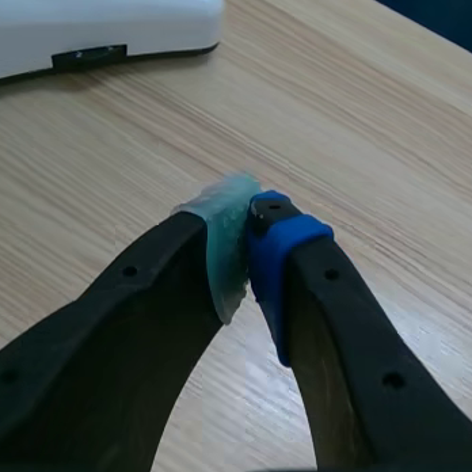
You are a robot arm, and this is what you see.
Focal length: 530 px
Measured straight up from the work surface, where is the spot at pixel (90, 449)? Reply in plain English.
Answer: Relative to the work surface, the height of the spot at pixel (90, 449) is 6.4 inches.
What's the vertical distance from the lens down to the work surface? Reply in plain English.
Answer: The camera is 9.7 inches above the work surface.
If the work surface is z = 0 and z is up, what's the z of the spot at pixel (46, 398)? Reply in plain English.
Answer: Relative to the work surface, the height of the spot at pixel (46, 398) is 7.0 inches.
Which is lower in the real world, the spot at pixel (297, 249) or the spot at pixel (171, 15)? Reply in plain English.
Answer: The one that's lower is the spot at pixel (171, 15).
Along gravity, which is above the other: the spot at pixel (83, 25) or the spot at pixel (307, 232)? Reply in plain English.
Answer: Of the spot at pixel (83, 25) and the spot at pixel (307, 232), the spot at pixel (307, 232) is higher.
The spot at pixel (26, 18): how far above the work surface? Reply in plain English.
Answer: Relative to the work surface, the height of the spot at pixel (26, 18) is 1.9 inches.
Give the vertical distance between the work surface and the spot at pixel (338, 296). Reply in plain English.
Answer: The spot at pixel (338, 296) is 6.8 inches above the work surface.
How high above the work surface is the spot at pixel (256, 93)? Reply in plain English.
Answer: The spot at pixel (256, 93) is 0.0 inches above the work surface.
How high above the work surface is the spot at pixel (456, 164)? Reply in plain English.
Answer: Measured up from the work surface, the spot at pixel (456, 164) is at 0.0 inches.
